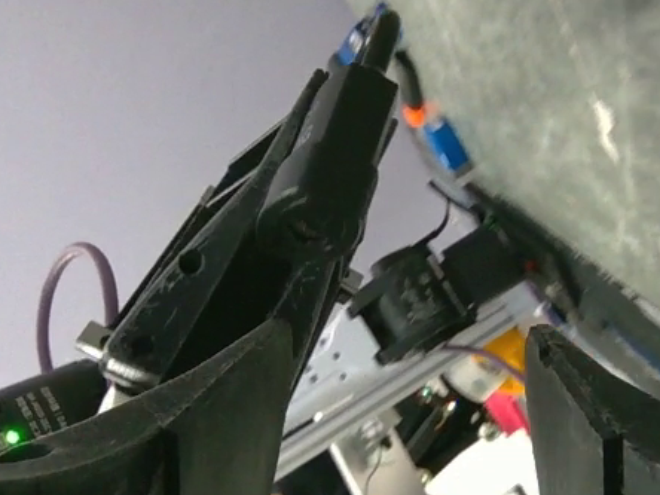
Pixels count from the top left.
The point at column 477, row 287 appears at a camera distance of 54.2 cm.
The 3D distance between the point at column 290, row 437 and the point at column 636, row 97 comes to 76.6 cm.
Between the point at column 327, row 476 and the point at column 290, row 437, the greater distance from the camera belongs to the point at column 327, row 476.
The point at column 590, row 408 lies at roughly 8.4 cm from the camera.
